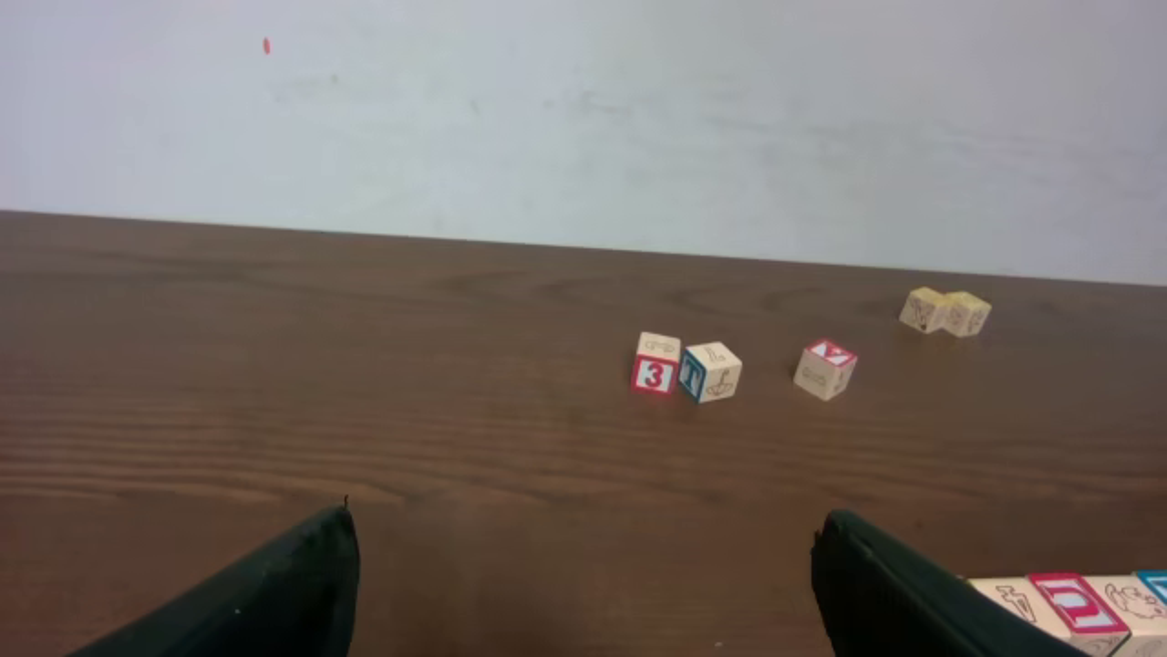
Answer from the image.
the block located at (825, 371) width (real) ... 4 cm.
